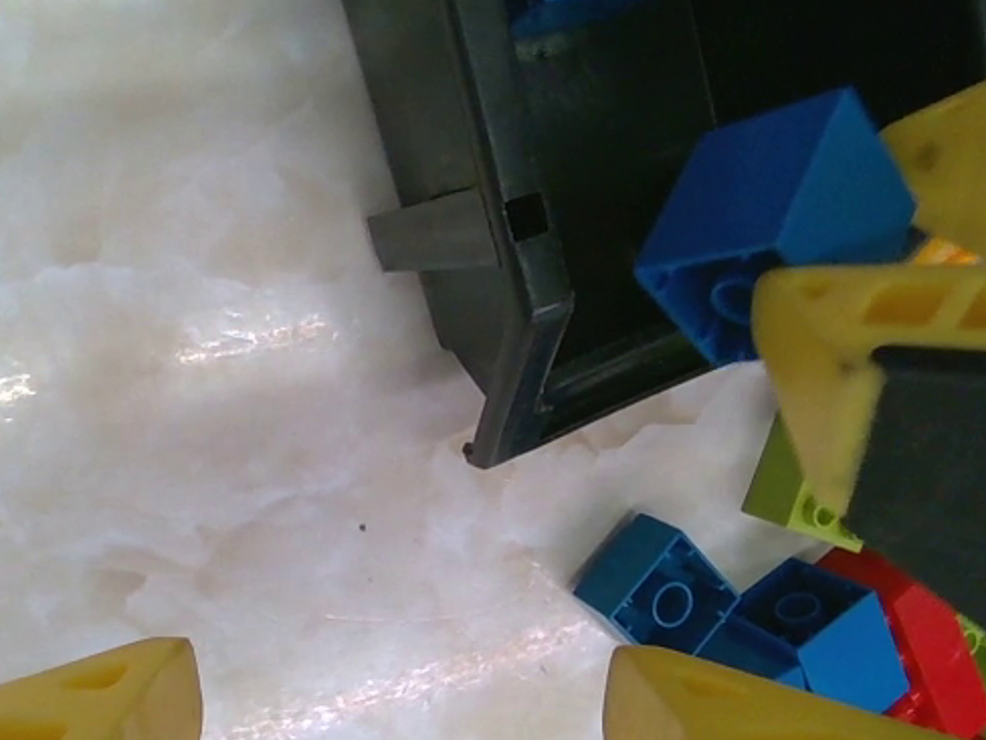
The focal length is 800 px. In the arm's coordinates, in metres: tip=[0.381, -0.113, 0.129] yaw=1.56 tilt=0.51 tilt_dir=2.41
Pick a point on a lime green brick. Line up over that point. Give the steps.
Lime green brick: pixel (780, 498)
Where the gripper would land: (246, 493)
Offset right in the picture ≈ 0.161 m
Offset up in the picture ≈ -0.010 m
Picture right, in the arm's axes = (cos(yaw), sin(yaw)) = (cos(1.56), sin(1.56)) = (0.011, 1.000)
Picture up, in the arm's axes = (-sin(yaw), cos(yaw)) = (-1.000, 0.011)
Move = offset right * picture right + offset up * picture up = 0.161 * (0.011, 1.000) + (-0.010) * (-1.000, 0.011) = (0.012, 0.161) m
Goal = tip + move = (0.381, -0.113) + (0.012, 0.161) = (0.393, 0.048) m
Length of the move = sqrt(0.012^2 + 0.161^2) = 0.161 m
Already lined up (within 0.02 m)? 0.161 >= 0.02, so no
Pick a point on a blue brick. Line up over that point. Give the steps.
Blue brick: pixel (795, 185)
Where the gripper would land: (246, 493)
Offset right in the picture ≈ 0.080 m
Offset up in the picture ≈ 0.066 m
Picture right, in the arm's axes = (cos(yaw), sin(yaw)) = (cos(1.56), sin(1.56)) = (0.011, 1.000)
Picture up, in the arm's axes = (-sin(yaw), cos(yaw)) = (-1.000, 0.011)
Move = offset right * picture right + offset up * picture up = 0.080 * (0.011, 1.000) + 0.066 * (-1.000, 0.011) = (-0.065, 0.081) m
Goal = tip + move = (0.381, -0.113) + (-0.065, 0.081) = (0.316, -0.032) m
Length of the move = sqrt((-0.065)^2 + 0.081^2) = 0.104 m
Already lined up (within 0.02 m)? 0.104 >= 0.02, so no
